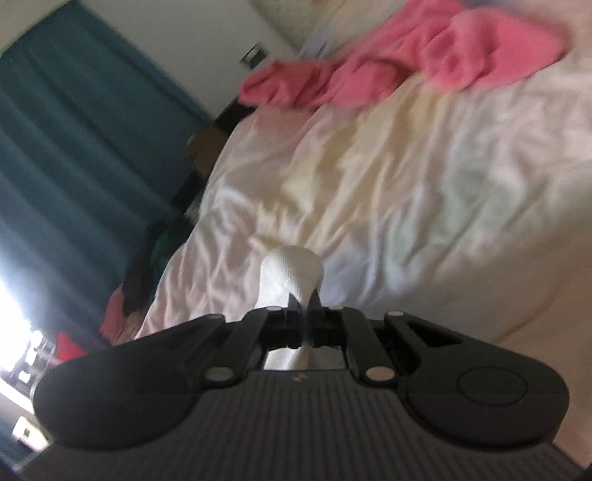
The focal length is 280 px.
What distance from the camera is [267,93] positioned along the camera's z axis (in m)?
0.611

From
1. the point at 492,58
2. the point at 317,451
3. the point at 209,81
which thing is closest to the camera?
the point at 317,451

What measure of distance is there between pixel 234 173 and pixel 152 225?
3.206ft

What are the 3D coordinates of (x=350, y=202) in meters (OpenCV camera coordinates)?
(0.060, -0.037, 0.324)

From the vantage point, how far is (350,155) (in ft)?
1.250

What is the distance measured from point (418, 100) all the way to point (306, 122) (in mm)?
279

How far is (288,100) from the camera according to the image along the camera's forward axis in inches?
23.60

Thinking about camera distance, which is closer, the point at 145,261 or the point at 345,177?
the point at 345,177

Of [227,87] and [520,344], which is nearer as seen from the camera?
[520,344]

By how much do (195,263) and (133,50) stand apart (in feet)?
6.028

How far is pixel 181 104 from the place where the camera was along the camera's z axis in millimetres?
1563

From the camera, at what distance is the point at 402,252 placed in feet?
0.779

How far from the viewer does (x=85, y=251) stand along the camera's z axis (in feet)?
3.957

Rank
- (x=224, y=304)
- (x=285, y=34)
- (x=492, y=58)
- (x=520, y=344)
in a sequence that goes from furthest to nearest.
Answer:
(x=285, y=34) > (x=224, y=304) > (x=492, y=58) > (x=520, y=344)

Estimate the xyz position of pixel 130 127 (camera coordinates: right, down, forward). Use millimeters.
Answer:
(-1054, -658, 1374)

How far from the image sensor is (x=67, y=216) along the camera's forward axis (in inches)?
44.92

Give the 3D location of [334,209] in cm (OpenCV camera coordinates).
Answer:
(4.2, -3.0, 34.1)

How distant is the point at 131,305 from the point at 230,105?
1207mm

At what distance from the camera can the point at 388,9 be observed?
0.510 metres

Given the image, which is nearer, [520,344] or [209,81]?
[520,344]

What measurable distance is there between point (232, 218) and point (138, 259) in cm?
97.7

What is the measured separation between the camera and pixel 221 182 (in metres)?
0.571

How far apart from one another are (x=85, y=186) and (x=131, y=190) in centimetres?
30.3
